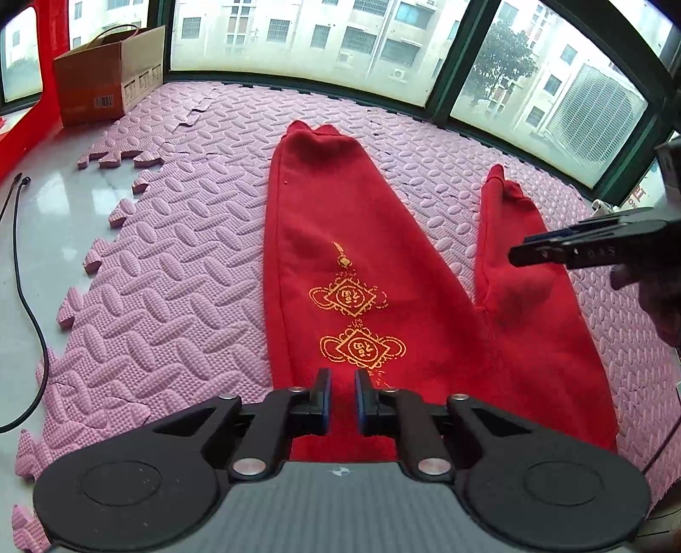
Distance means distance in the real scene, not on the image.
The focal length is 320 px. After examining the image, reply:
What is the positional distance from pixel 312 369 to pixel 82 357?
161mm

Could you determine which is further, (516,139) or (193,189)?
(516,139)

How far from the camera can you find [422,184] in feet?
1.268

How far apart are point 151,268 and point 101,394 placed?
107 mm

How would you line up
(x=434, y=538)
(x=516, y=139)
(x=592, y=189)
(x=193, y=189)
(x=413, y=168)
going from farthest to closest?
(x=592, y=189) > (x=516, y=139) > (x=413, y=168) > (x=193, y=189) > (x=434, y=538)

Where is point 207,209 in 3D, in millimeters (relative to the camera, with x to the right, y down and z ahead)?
(-125, -84, 266)

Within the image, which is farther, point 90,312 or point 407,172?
point 407,172

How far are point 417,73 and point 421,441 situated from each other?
0.693 m

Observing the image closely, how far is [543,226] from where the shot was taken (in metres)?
0.376

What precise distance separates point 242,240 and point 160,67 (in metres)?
0.507

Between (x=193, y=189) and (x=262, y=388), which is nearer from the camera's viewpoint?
(x=262, y=388)

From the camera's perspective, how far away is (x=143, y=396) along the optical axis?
161mm

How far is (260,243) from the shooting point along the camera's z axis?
25.8 cm

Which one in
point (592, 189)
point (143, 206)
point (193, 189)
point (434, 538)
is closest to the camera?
point (434, 538)

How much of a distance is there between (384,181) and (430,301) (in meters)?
0.155

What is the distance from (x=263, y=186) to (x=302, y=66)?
41.1 cm

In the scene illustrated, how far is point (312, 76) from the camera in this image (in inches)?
20.86

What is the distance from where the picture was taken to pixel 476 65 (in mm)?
489

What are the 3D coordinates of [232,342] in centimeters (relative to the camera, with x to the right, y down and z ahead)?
(-7.3, 2.8, 20.0)

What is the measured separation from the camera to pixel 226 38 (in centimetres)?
43.8

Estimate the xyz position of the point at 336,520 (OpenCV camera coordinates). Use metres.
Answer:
(-0.001, 0.038, 0.045)

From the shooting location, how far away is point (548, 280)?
0.317m

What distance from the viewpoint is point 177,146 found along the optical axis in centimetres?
32.1
